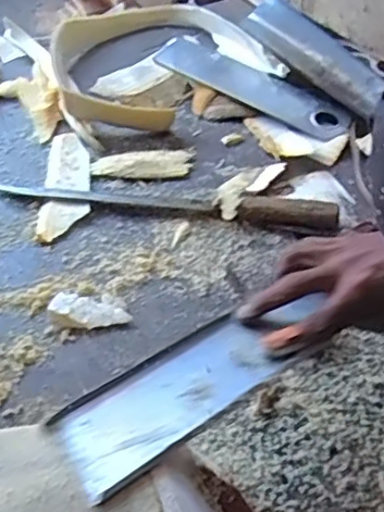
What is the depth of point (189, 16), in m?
0.995
